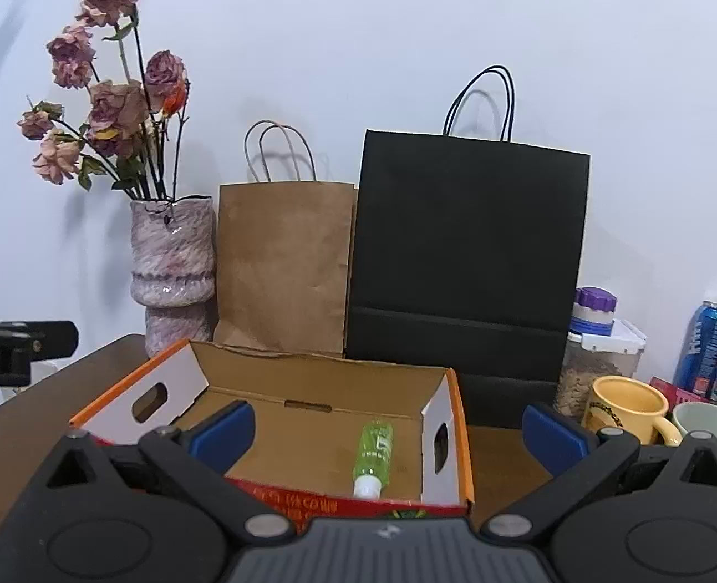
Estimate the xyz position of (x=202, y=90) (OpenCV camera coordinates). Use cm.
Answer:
(-25.4, -32.2, 57.3)

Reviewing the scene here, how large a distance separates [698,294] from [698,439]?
1.935 ft

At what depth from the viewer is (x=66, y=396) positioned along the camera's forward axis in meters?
0.438

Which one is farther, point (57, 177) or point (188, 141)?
point (188, 141)

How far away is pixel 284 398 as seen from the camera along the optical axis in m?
0.490

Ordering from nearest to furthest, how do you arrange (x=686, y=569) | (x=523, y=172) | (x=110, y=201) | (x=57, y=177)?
(x=686, y=569) < (x=523, y=172) < (x=57, y=177) < (x=110, y=201)

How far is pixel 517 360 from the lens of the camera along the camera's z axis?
43.7 centimetres

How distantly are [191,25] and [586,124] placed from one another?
25.13 inches

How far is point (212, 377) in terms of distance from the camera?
1.635 feet

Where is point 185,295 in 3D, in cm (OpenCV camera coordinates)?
(-23.9, 0.4, 53.5)

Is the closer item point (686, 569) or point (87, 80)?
point (686, 569)

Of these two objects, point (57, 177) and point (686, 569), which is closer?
point (686, 569)

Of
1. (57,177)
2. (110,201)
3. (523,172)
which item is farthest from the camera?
(110,201)

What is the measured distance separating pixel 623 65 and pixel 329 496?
621 mm

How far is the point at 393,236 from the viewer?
0.448 metres

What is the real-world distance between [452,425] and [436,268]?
0.173m

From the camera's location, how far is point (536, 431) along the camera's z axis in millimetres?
115

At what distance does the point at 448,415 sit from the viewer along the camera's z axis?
1.218ft

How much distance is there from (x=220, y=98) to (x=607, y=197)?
23.08 inches

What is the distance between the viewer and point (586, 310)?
0.422 meters

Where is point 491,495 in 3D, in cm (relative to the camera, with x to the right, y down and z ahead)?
(12.1, 18.9, 33.6)

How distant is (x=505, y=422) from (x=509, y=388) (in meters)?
0.045

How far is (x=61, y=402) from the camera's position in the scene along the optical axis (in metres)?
0.421
